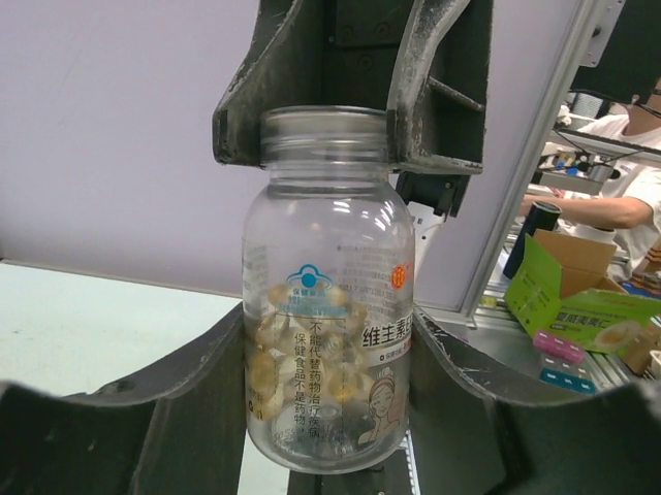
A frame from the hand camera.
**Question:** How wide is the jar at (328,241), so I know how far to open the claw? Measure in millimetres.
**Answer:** 48 millimeters

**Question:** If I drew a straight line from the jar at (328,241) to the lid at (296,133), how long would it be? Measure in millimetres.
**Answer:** 28 millimeters

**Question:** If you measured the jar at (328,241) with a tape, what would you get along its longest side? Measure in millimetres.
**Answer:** 95 millimeters

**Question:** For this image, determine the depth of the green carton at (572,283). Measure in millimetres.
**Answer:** 921 millimeters

